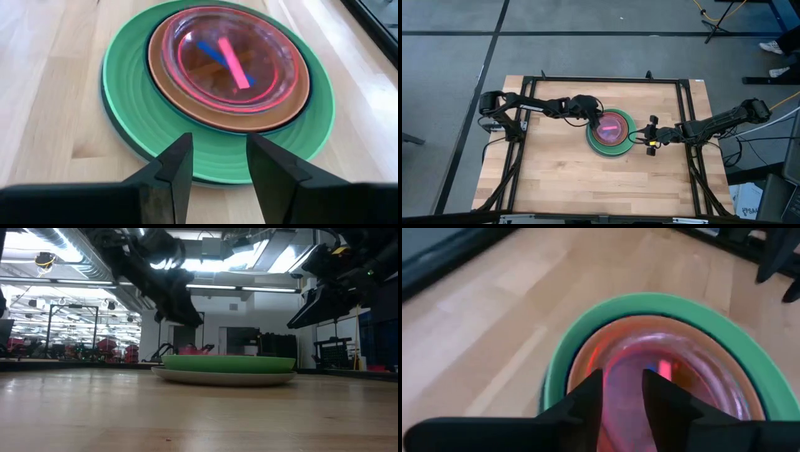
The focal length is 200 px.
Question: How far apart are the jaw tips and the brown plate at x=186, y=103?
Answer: 9.2 cm.

